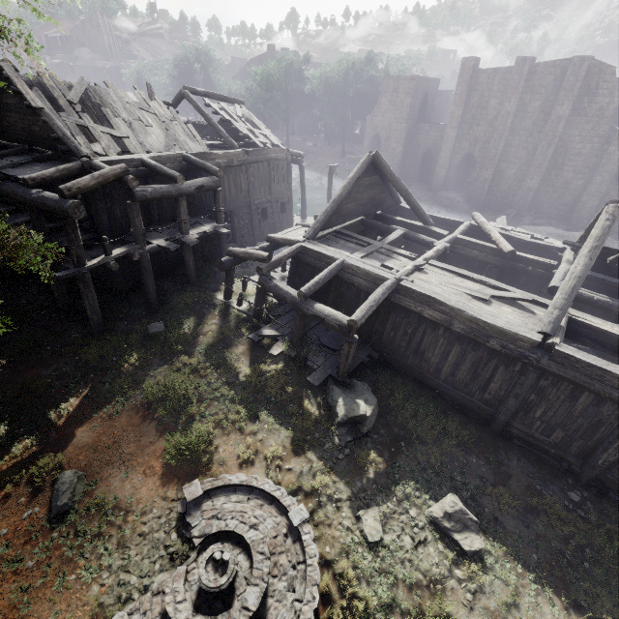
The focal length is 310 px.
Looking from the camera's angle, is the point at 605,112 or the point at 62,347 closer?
the point at 62,347

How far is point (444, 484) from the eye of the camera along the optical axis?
28.7 feet

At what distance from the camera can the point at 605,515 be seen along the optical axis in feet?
27.4

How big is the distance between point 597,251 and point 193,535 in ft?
44.1

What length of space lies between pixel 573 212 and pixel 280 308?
31318mm

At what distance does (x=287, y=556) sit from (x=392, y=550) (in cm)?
254

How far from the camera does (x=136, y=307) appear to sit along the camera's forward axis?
14.3 metres

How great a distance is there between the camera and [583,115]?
86.0 ft

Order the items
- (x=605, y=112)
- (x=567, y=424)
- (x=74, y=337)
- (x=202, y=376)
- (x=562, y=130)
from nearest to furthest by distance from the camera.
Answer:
(x=567, y=424)
(x=202, y=376)
(x=74, y=337)
(x=605, y=112)
(x=562, y=130)

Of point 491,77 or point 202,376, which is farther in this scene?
point 491,77

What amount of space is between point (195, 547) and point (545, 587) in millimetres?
8034

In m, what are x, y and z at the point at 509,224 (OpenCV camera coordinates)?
(20.11, -8.52, 31.16)

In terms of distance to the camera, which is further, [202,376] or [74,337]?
[74,337]

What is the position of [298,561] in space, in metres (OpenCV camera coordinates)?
(-0.24, 5.51, 6.77)

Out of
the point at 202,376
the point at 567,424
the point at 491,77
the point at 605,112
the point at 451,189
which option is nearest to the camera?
the point at 567,424

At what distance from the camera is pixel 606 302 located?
1075 cm

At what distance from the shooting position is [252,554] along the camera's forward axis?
21.5ft

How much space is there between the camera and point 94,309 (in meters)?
12.0

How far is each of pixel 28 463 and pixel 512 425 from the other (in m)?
14.1

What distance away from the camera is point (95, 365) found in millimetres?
11102

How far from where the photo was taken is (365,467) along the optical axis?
9.02 metres

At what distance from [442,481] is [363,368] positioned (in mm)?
4507

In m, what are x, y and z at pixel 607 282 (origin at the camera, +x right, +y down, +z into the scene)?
(11.64, -1.04, 12.07)
